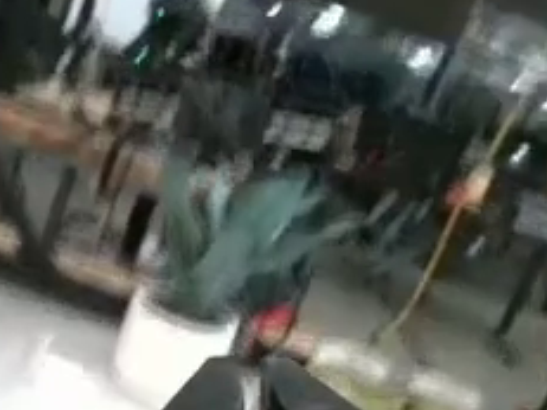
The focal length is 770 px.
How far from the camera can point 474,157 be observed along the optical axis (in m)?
4.92

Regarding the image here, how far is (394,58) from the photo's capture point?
16.035 feet

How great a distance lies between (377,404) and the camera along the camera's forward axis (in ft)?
1.56

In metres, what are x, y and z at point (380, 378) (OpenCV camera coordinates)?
(0.068, 0.113, 0.502)

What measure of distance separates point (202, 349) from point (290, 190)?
0.16 metres

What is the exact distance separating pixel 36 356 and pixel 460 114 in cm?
452.9

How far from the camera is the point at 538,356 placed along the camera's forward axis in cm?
520.1

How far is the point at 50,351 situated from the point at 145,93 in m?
0.24

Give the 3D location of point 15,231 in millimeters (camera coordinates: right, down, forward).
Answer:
(-300, 30, 867)

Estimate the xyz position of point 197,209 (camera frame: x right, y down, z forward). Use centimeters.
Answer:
(-6.7, 0.5, 66.5)

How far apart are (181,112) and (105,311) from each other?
28.1 centimetres

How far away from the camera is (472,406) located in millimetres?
507

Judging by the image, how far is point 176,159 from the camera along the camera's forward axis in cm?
65.7

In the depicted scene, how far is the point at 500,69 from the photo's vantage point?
488.3 centimetres

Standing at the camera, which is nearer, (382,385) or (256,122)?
(382,385)

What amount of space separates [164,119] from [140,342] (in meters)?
0.20

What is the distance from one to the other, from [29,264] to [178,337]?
28.1 cm

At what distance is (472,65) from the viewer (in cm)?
489.2

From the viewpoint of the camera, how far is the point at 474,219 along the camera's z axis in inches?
194.61
